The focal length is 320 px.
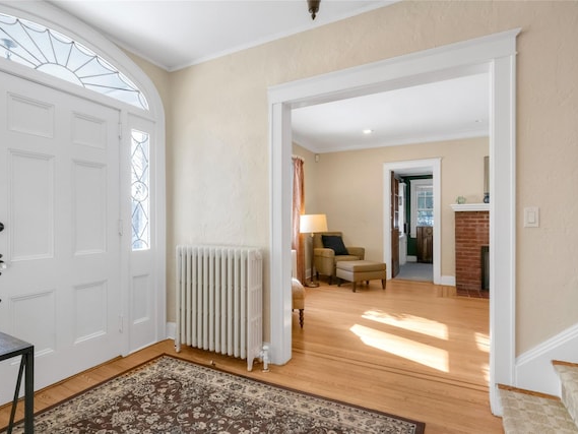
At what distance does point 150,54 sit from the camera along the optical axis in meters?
2.95

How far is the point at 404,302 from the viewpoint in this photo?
4.66m

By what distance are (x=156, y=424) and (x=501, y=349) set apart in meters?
2.12

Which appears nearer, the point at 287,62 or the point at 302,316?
the point at 287,62

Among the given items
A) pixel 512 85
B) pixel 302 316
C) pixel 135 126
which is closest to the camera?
pixel 512 85

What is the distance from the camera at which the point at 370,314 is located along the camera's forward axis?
4.06 m

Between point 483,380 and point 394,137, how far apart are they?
4407 millimetres

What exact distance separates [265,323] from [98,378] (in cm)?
134

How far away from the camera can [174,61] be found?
308cm

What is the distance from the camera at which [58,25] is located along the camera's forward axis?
229cm

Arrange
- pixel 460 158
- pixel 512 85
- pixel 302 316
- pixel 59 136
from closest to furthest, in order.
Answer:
pixel 512 85, pixel 59 136, pixel 302 316, pixel 460 158

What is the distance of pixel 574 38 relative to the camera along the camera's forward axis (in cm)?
183

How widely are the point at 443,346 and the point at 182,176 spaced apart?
303 centimetres

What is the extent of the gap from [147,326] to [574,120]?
141 inches

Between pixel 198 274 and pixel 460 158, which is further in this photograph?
pixel 460 158

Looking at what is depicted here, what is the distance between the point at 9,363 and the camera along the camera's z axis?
80.4 inches

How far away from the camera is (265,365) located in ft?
8.35

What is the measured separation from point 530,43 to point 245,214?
227cm

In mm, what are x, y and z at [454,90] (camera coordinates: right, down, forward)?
(1941, -1479, 3780)

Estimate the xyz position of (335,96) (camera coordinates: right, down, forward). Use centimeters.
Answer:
(37, -95, 251)

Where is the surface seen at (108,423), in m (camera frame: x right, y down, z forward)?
(-1.08, 1.23, 1.86)

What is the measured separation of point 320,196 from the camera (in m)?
6.85

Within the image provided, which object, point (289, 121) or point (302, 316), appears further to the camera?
point (302, 316)
